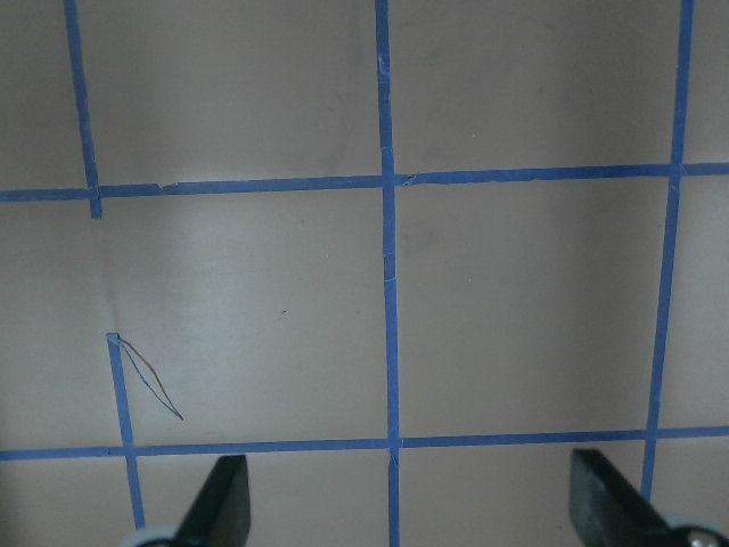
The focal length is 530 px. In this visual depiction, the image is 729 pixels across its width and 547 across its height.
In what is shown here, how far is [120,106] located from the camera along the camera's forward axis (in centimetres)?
42.8

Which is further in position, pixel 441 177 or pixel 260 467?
pixel 260 467

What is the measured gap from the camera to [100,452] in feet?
1.62

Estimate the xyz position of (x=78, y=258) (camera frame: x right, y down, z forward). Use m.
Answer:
(-0.248, -0.013, 0.454)

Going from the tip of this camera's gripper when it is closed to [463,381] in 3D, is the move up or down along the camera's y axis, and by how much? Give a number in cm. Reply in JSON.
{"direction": "down", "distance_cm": 3.9}

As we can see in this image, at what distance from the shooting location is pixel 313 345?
0.47 metres

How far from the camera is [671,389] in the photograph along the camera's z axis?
480 mm

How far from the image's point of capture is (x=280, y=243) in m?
0.45

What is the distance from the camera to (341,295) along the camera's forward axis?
0.46 m

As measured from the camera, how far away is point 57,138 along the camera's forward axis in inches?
17.05

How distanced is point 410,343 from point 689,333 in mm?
247

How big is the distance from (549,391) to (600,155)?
21.0 cm

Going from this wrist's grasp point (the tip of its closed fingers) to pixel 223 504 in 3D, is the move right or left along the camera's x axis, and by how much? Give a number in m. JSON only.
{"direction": "left", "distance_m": 0.045}

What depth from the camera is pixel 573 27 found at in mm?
415

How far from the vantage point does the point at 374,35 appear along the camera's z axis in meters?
0.42

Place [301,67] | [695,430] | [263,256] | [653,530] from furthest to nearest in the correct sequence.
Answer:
[695,430], [263,256], [301,67], [653,530]

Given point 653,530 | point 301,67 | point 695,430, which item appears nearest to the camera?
point 653,530

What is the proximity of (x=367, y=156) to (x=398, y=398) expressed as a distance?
0.22m

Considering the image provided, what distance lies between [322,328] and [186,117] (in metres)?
0.21

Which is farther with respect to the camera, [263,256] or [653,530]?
[263,256]

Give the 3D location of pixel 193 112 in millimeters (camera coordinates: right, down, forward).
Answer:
(-141, -131, 429)

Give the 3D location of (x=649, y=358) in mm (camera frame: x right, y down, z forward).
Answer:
(253, 76, 473)

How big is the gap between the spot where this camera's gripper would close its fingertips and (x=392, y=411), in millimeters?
332

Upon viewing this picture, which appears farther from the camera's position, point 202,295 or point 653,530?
point 202,295

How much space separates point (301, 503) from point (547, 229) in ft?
1.11

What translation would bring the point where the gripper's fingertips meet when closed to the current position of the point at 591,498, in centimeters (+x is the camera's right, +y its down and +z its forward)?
(4.4, -0.2, -3.0)

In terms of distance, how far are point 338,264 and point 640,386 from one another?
294mm
